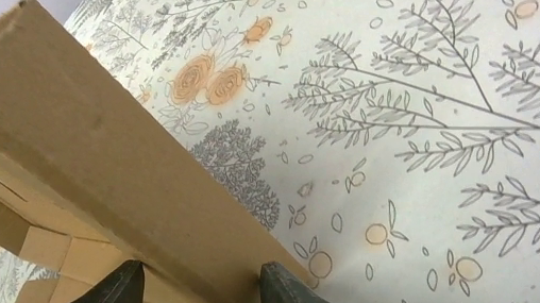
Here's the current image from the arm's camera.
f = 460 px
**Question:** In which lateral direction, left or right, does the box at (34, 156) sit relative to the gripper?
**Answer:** left

